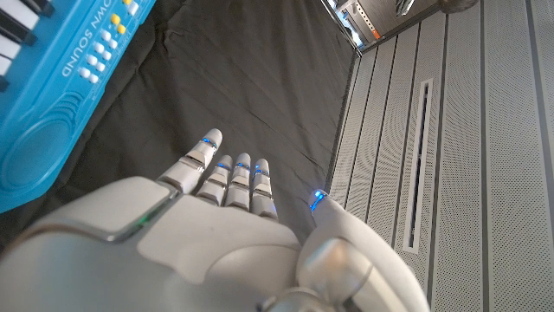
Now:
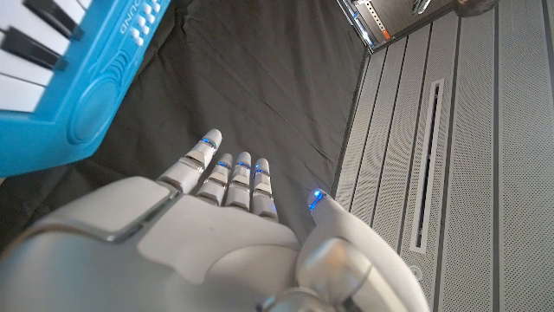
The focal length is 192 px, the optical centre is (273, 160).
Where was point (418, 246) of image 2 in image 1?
[411, 246]
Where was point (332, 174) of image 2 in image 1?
[323, 181]
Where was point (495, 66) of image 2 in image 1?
[482, 65]
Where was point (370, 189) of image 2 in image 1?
[364, 191]
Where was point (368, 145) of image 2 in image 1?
[360, 145]
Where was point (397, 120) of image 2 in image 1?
[389, 120]
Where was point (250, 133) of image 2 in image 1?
[237, 145]
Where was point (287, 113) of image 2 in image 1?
[275, 123]
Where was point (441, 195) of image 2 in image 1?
[431, 195]
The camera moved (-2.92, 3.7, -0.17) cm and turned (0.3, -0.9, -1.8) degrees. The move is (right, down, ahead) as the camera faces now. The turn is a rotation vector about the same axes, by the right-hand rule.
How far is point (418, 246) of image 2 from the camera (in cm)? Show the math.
In image 1: (411, 246)
Lens distortion: small, but non-square pixels can throw off triangulation
Estimated depth: about 109.8 cm
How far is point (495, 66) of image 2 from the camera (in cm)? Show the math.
In image 1: (482, 65)
Lens distortion: small, but non-square pixels can throw off triangulation
Estimated depth: about 117.1 cm
